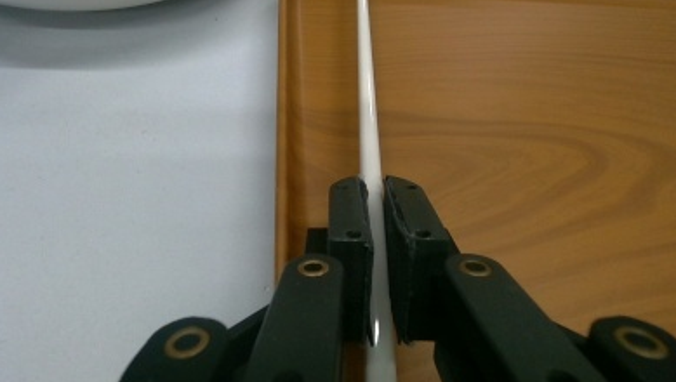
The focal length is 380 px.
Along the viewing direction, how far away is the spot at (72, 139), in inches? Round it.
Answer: Approximately 5in.
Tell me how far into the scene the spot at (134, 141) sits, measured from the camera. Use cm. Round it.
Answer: Looks like 13cm.
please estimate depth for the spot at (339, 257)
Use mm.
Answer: 76mm from the camera.
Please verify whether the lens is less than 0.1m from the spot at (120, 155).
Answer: no
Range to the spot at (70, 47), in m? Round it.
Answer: Estimated at 0.15m.
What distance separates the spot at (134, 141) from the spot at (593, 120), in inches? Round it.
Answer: roughly 7in
